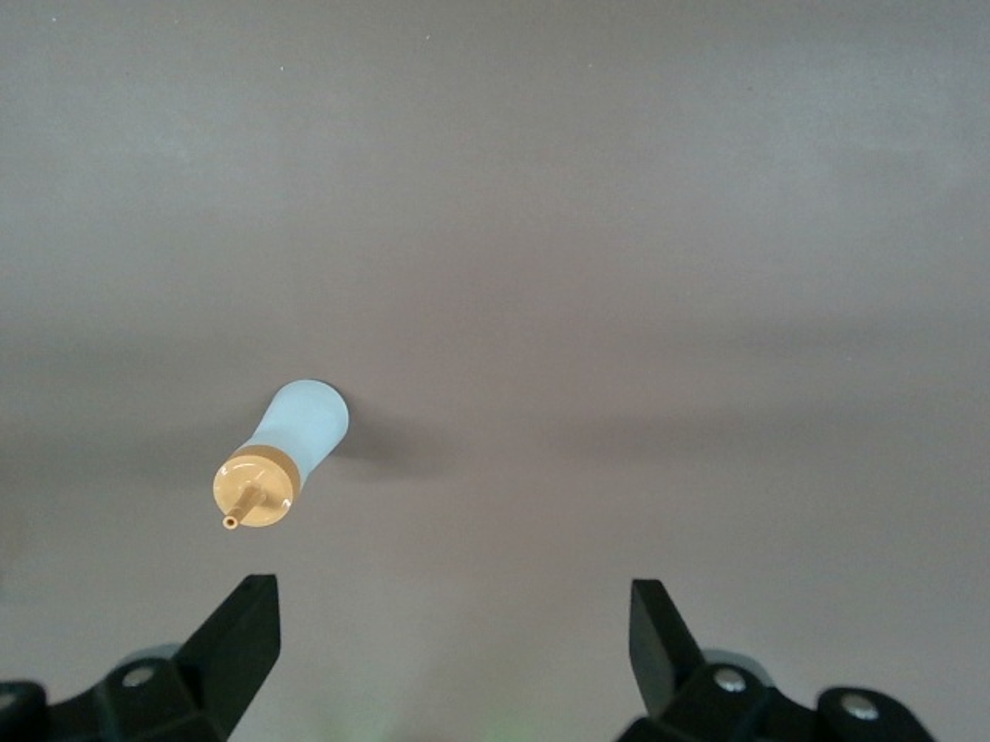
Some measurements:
(1) How wide does the bottle measure? Round it. Answer in a sentence.
Solution: The bottle has a width of 2 in.
